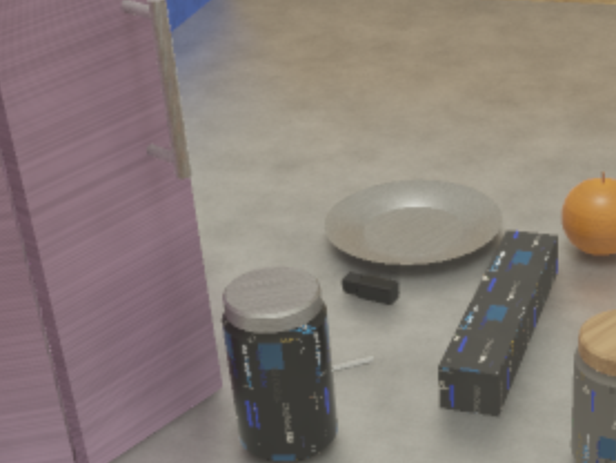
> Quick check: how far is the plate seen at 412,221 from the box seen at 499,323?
24.5 cm
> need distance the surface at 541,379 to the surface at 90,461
33.6 cm
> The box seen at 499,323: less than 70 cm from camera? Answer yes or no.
no
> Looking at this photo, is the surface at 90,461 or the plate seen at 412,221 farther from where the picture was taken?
the plate seen at 412,221
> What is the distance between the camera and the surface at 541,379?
92.8 cm
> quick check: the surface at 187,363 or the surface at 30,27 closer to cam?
the surface at 30,27
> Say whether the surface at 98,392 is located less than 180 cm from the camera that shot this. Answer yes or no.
yes
